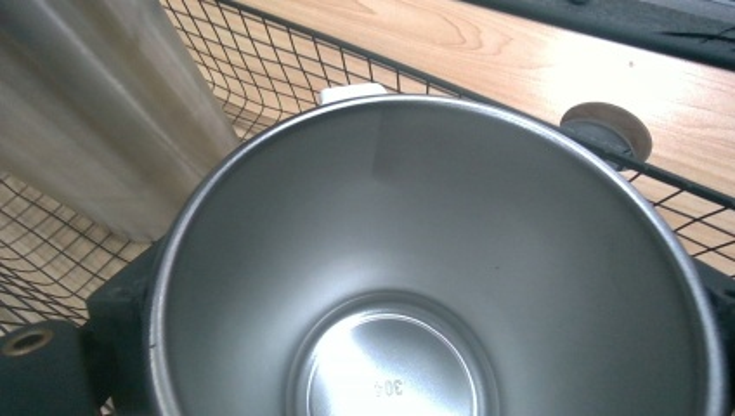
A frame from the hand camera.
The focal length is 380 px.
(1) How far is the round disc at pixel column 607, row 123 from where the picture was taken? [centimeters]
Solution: 22.5 cm
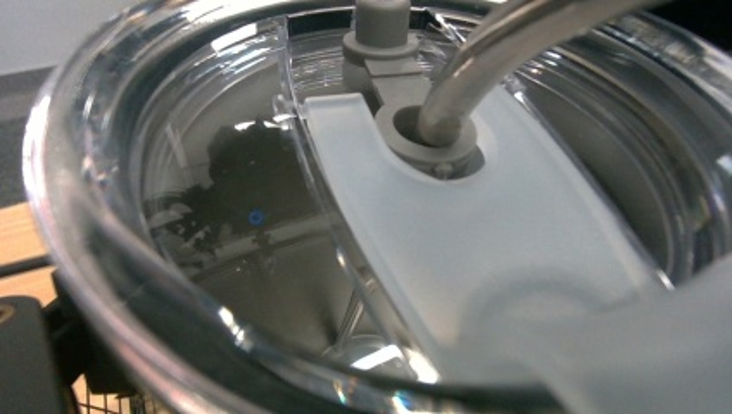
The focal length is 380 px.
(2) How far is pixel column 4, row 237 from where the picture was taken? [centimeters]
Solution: 24.8 cm
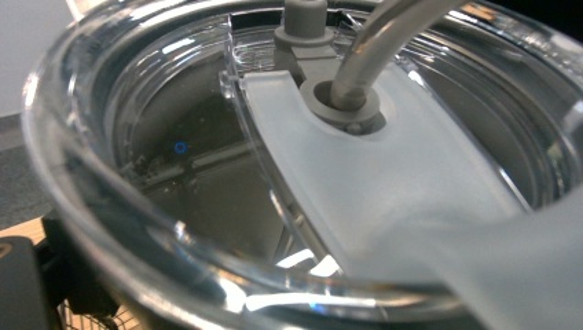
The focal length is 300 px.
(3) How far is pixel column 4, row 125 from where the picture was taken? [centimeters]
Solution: 137.7 cm
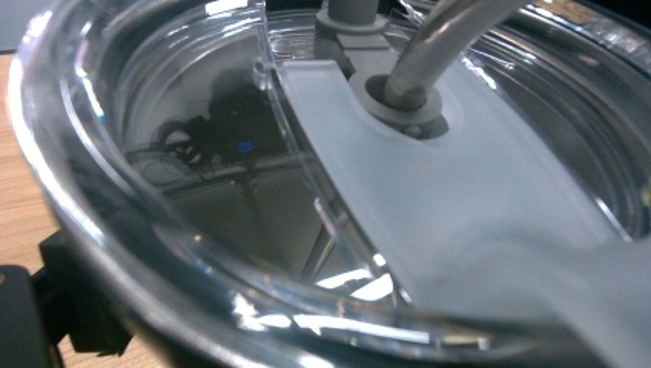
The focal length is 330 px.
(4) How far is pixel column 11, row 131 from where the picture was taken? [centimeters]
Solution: 25.7 cm
